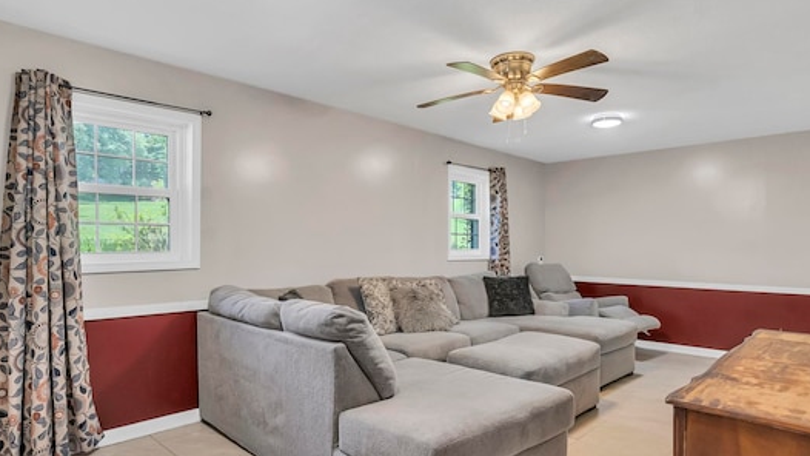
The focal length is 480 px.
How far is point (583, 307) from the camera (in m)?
5.062
